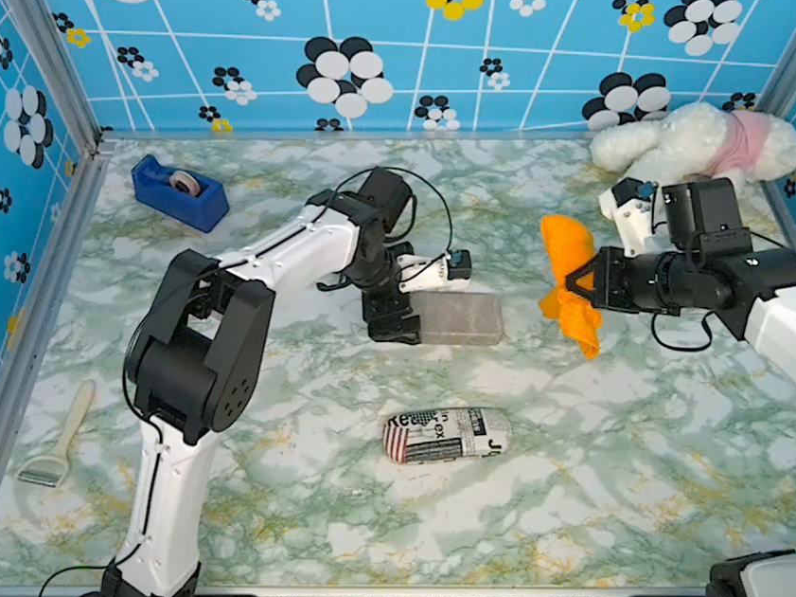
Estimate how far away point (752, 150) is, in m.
1.08
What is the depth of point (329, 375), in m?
0.95
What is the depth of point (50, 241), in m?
1.14
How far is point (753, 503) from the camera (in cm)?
83.8
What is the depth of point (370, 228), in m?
0.75
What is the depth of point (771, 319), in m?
0.56
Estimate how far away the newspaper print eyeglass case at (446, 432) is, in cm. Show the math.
Edge pixels: (383, 439), (508, 426)
Physical span ≈ 15.5 cm
Span in pixels = √((508 - 383)² + (439 - 426)²) = 126 px
Focal length ≈ 700 px
Distance = focal length × physical span / span in pixels = 700 × 15.5 / 126 = 86.1 cm
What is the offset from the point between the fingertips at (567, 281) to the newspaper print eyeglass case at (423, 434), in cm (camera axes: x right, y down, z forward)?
-17.2, 19.1, 2.1
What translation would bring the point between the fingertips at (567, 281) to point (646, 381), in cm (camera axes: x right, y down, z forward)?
13.5, 14.7, 10.3
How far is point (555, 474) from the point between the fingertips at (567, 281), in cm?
24.2
